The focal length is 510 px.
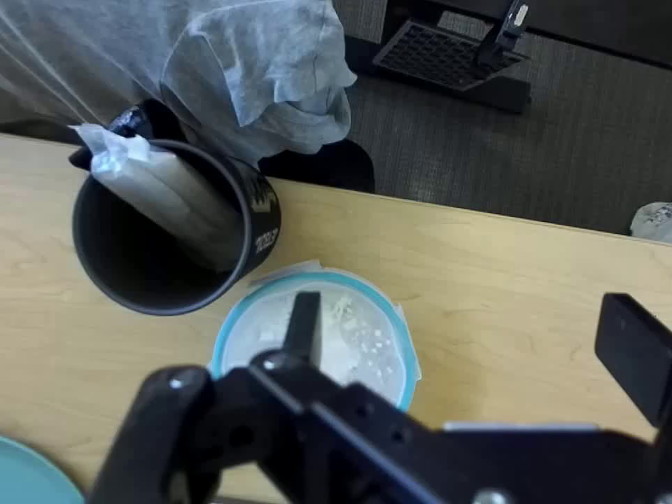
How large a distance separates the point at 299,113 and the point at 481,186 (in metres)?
0.89

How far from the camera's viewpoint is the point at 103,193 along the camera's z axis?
337 mm

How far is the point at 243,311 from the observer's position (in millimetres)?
405

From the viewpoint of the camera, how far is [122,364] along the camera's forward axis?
19.29 inches

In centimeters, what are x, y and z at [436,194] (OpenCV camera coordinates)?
(23.9, -13.6, 120.9)

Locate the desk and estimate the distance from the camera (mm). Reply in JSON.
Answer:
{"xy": [511, 274], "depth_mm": 479}

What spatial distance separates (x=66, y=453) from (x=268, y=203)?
12.68 inches

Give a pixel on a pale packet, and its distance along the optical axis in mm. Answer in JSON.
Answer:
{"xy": [165, 193], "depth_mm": 334}

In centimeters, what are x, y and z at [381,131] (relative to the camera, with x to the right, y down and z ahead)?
(10.8, -28.2, 119.4)

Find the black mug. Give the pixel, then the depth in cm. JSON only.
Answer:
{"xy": [260, 218], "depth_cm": 35.7}

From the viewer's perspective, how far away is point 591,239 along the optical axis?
47.3 centimetres

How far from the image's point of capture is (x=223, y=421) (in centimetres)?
11.2

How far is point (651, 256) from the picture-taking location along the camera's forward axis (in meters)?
0.47

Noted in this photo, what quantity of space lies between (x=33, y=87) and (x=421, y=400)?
440 millimetres

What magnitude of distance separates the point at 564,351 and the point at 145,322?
1.304 feet

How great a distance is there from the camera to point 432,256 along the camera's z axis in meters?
0.48

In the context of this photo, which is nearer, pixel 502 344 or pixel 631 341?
pixel 631 341

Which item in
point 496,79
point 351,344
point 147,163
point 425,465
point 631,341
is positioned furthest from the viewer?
point 496,79

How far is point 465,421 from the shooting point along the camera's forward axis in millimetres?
496

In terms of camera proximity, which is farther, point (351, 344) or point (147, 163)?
point (351, 344)
